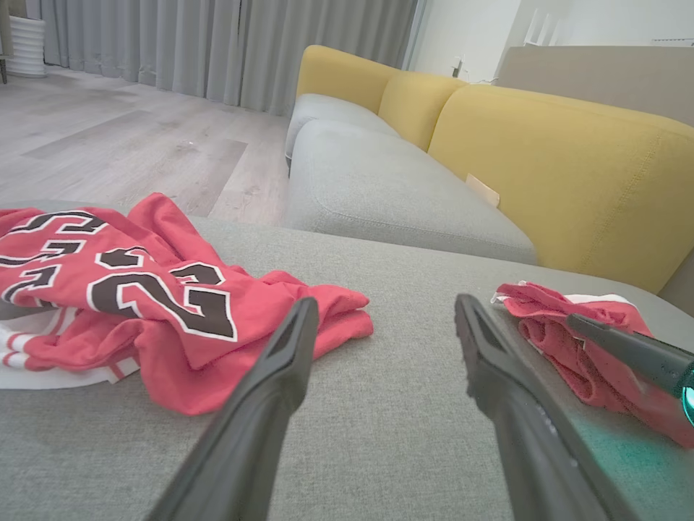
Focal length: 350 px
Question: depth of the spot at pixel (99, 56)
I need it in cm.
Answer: Roughly 320.2 centimeters.

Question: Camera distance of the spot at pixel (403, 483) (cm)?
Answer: About 19.7 centimeters from the camera.

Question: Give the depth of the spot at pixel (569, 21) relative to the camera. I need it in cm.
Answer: Maybe 159.7 centimeters.

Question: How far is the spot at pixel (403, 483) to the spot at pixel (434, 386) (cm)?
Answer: It's about 8.0 centimeters.

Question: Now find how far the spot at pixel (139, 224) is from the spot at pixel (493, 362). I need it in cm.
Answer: Around 30.7 centimeters.

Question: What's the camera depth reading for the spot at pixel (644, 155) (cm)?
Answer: I'd say 64.5 centimeters.

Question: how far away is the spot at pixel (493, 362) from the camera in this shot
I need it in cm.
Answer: Estimated at 7.4 centimeters.

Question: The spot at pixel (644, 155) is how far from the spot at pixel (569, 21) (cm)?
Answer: Approximately 141.8 centimeters.

